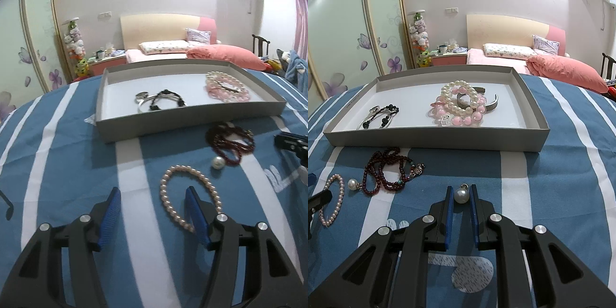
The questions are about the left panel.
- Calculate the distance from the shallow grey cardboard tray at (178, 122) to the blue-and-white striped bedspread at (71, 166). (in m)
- Estimated: 0.134 meters.
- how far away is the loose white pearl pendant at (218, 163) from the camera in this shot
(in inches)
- Close to 5.3 inches.
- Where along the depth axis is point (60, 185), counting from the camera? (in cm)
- Maybe 13.4 centimeters.
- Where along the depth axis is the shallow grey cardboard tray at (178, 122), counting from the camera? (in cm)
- 16.6 centimeters.
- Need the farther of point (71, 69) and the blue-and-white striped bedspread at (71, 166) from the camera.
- It would be point (71, 69).
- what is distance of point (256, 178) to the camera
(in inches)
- Around 5.1 inches.
